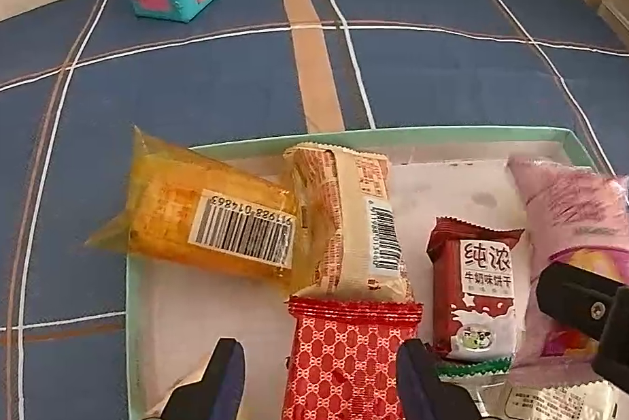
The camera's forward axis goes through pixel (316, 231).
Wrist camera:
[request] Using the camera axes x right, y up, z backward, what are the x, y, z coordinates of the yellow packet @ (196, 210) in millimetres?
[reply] (-53, 14, -179)
